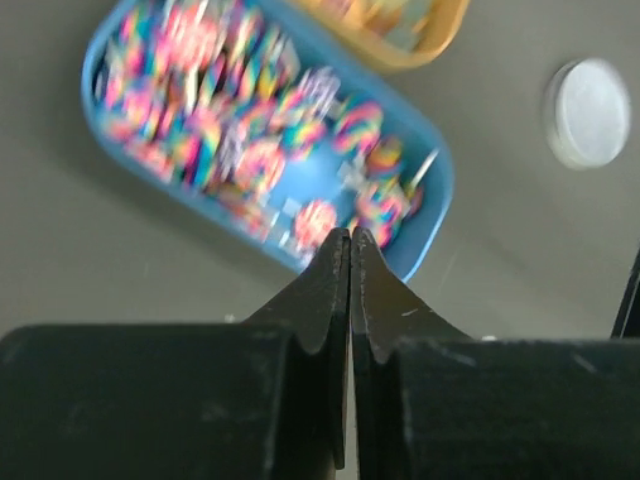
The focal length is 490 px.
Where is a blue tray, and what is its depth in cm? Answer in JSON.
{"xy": [438, 207], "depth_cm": 27.8}
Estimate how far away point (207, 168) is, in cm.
22.2
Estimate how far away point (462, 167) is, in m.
0.339
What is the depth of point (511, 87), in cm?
36.2
